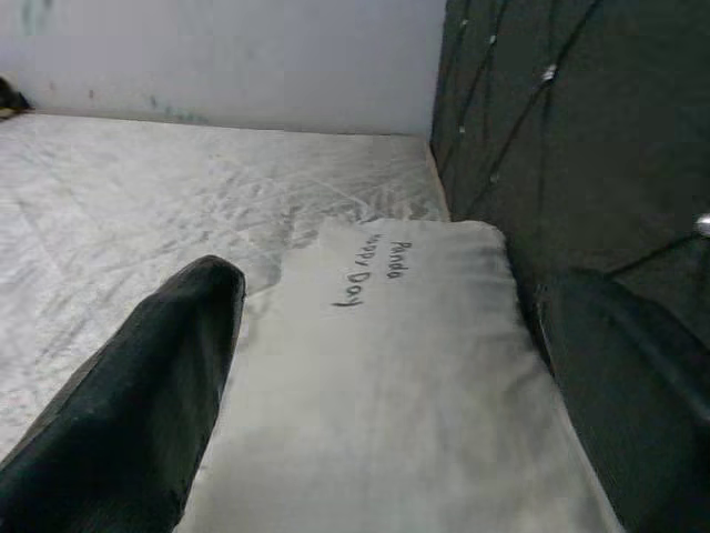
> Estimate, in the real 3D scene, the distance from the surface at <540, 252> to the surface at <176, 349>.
roughly 18.3 inches
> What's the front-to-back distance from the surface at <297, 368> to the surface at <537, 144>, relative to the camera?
roughly 3.8 inches
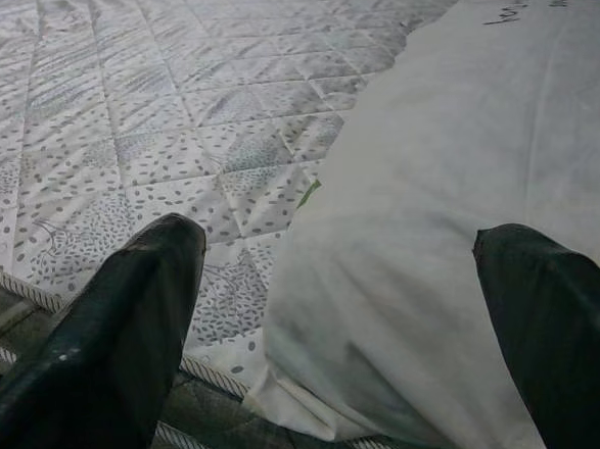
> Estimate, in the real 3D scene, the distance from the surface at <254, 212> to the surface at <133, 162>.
roughly 6.3 inches
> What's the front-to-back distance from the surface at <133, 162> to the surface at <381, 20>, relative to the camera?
roughly 15.1 inches
